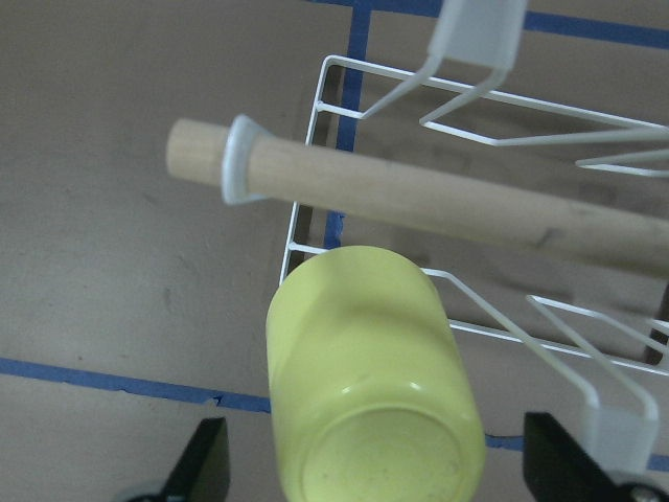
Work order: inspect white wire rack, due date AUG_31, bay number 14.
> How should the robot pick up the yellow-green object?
Close the gripper evenly on its opposite sides and lift it slowly, keeping it clear of the rod and rack.
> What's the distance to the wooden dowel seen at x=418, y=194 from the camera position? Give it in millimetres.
104 millimeters
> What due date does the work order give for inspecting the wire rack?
The due date given is AUG_31.
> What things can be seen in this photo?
Yellow-green cup-like object, wooden rod, white wire rack, blue tape, black gripper tips
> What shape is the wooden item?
A long, round rod
